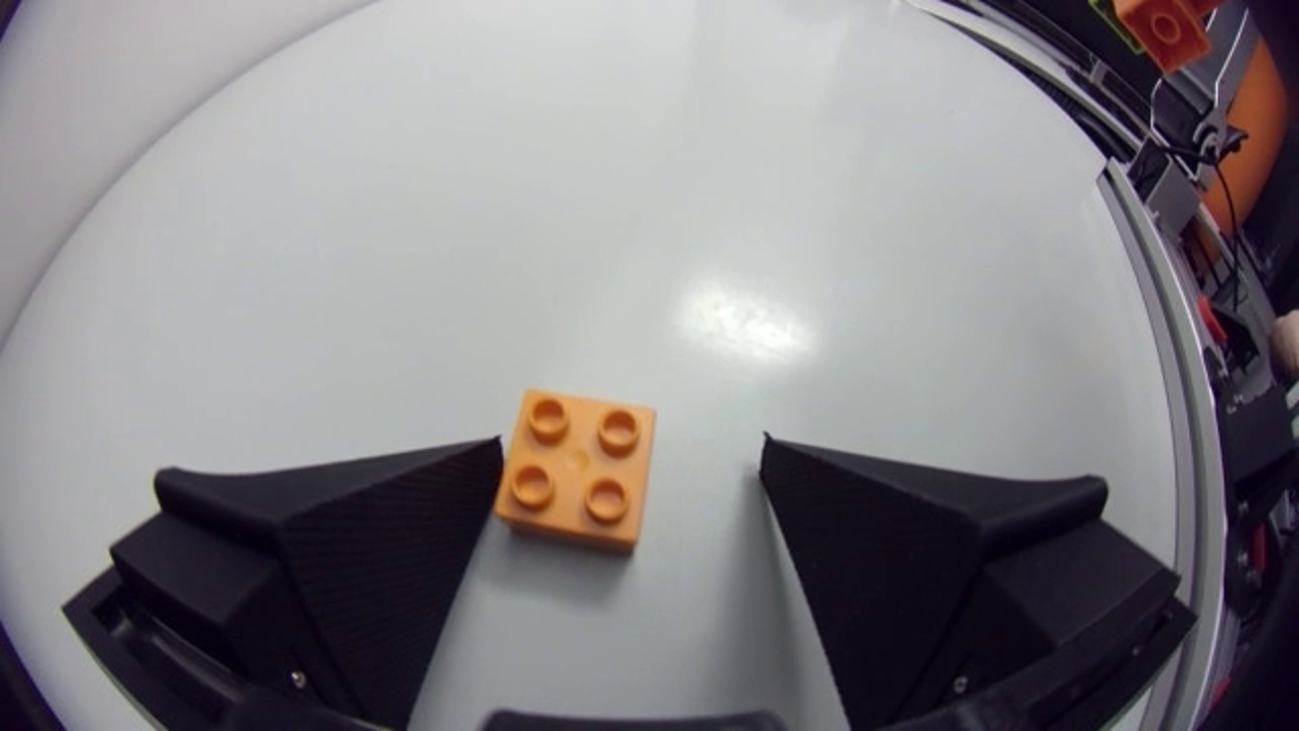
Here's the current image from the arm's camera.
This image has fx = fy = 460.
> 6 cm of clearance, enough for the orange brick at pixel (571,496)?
Yep.
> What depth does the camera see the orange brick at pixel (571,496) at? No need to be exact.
About 4 in from the camera.
